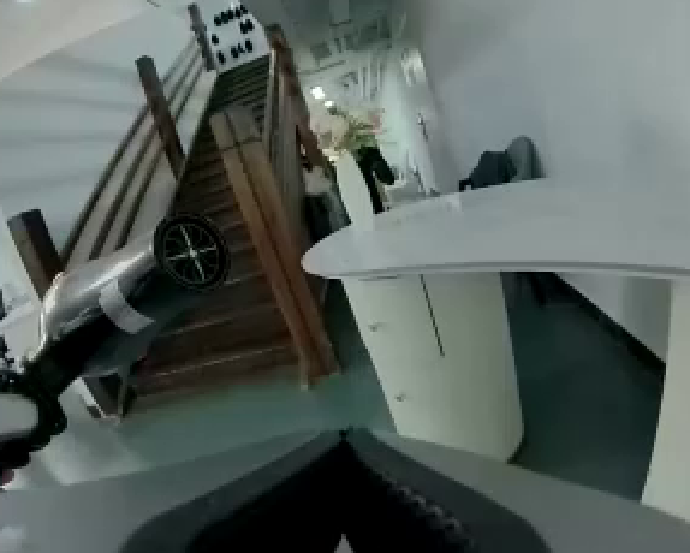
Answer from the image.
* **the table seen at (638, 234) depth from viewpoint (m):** 0.44
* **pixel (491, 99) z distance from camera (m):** 1.80
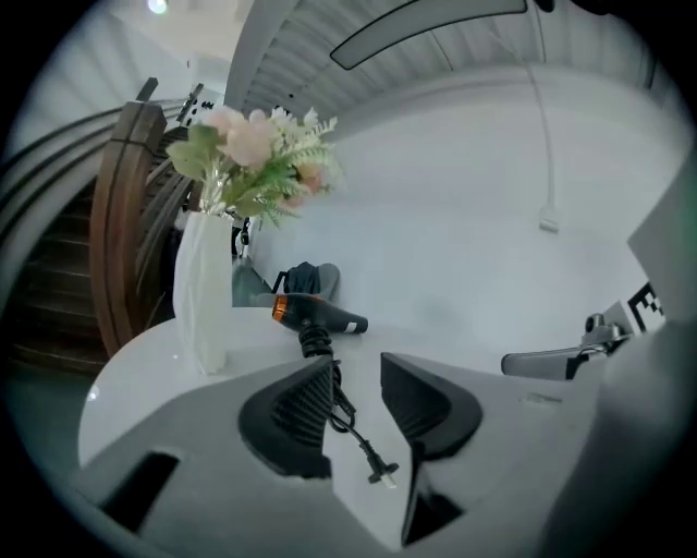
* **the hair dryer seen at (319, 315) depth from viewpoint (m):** 0.34
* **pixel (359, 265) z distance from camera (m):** 1.10
